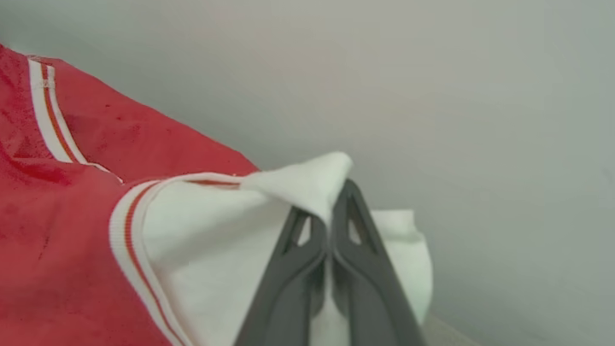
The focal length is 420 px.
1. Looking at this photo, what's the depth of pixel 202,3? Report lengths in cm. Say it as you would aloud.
forty centimetres
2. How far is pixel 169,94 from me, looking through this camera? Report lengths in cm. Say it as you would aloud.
forty-eight centimetres
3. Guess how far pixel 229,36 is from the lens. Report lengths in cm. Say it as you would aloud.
forty-one centimetres
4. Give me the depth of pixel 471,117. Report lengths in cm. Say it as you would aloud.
thirty-six centimetres
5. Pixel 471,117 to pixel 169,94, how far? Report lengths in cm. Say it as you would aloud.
thirty-three centimetres
